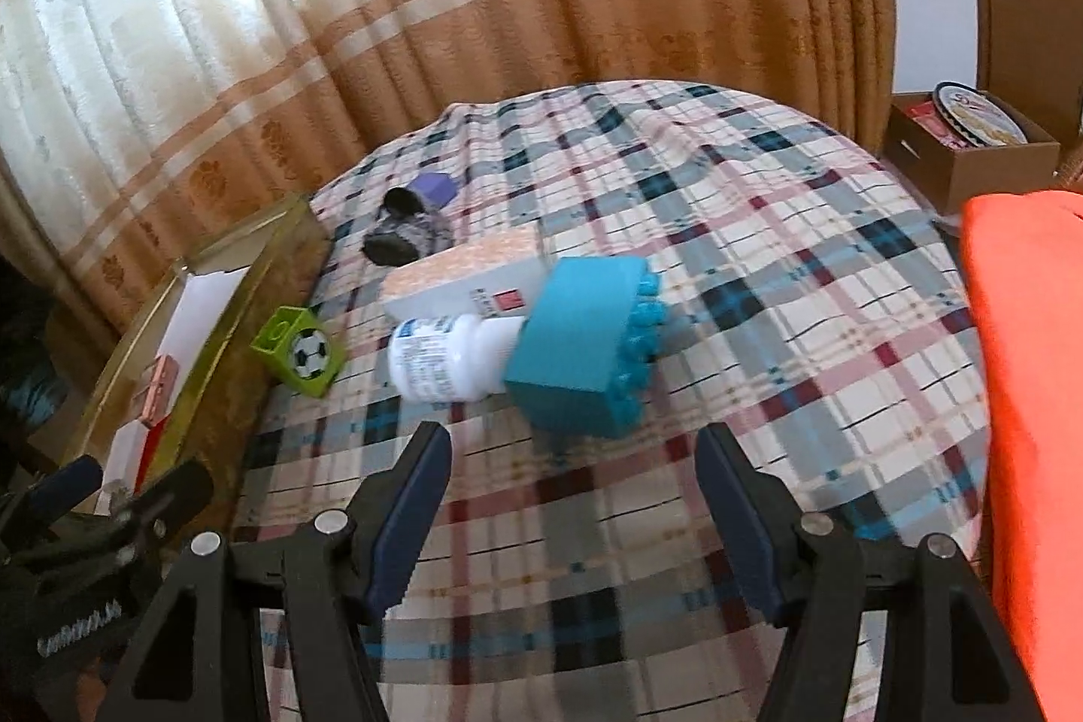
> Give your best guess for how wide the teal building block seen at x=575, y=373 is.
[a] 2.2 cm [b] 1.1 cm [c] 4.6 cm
[c] 4.6 cm
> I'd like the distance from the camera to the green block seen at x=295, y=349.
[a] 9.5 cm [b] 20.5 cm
[b] 20.5 cm
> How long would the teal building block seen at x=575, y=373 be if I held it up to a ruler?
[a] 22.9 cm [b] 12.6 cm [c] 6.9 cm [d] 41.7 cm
[c] 6.9 cm
